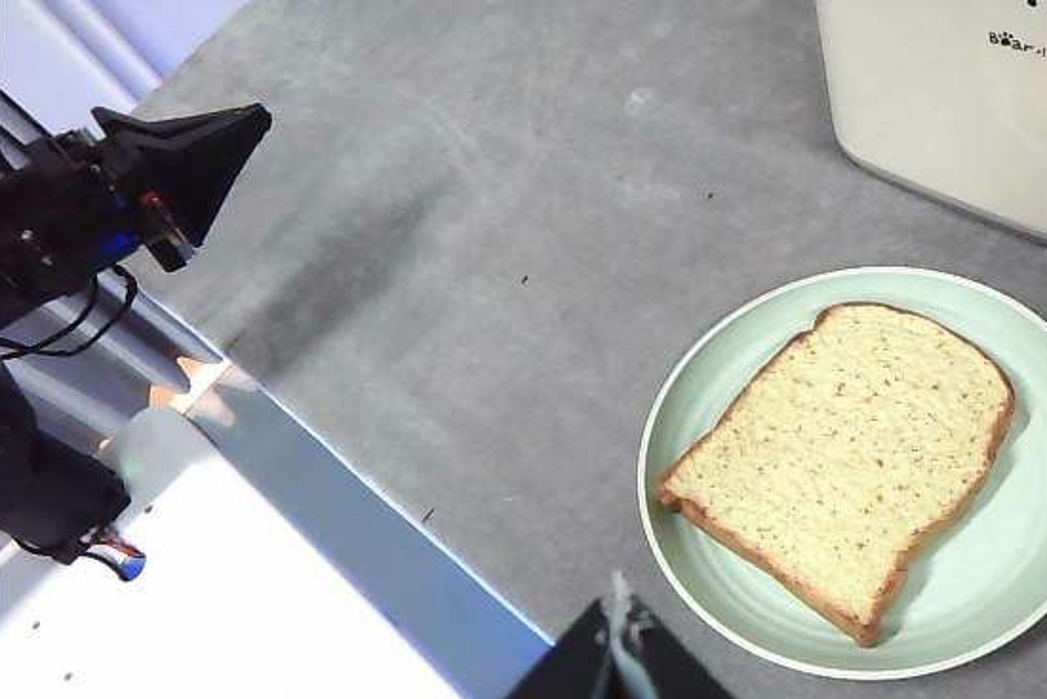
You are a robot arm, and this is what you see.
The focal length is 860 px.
which is narrower irl: the bread at (859, 442) or the plate at (998, 570)?
bread
With respect to the image's vertical axis, is the bread at (859, 442) displaced down or up from the plate at (998, 570)?
up
Tell me whether the bread at (859, 442) needs to go down or up in the image to reach the brown crust at (863, 633).
down
